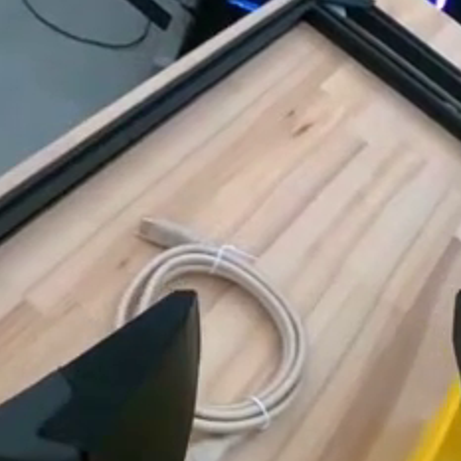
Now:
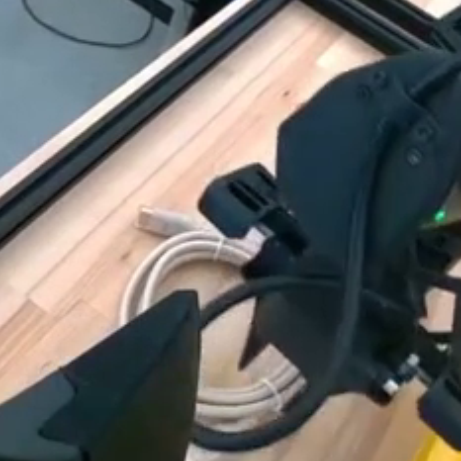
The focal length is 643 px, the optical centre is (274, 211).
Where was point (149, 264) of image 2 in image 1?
[147, 273]
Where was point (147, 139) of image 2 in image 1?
[152, 148]
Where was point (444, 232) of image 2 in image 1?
moved
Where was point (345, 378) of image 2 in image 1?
moved
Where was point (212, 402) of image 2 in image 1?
[202, 416]
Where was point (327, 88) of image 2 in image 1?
moved
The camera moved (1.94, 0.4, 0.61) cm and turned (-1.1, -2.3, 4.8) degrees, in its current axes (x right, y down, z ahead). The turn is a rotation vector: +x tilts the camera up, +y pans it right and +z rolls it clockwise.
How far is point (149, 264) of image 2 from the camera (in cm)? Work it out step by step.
Same point in image 1: (147, 273)
Lens distortion: small
Corrected for the turn = (147, 273) rotated by (1.1, 2.3, -4.8) degrees = (179, 269)
Parallax in x = 179 - 149 = 30 px
Pixels from centre = 179 - 274 = -95 px
Depth = (focal length * move right - pixels from centre * move ahead) / parallax = (643 * 1.94 - (-95) * 0.61) / 30 = (1247.42 - (-57.95)) / 30 = 1305.37 / 30 = 43.5 cm
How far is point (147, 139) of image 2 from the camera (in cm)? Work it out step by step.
Same point in image 1: (152, 148)
Lens distortion: small
Corrected for the turn = (152, 148) rotated by (1.1, 2.3, -4.8) degrees = (173, 145)
Parallax in x = 173 - 147 = 26 px
Pixels from centre = 173 - 274 = -101 px
Depth = (focal length * move right - pixels from centre * move ahead) / parallax = (643 * 1.94 - (-101) * 0.61) / 26 = (1247.42 - (-61.61)) / 26 = 1309.03 / 26 = 50.3 cm
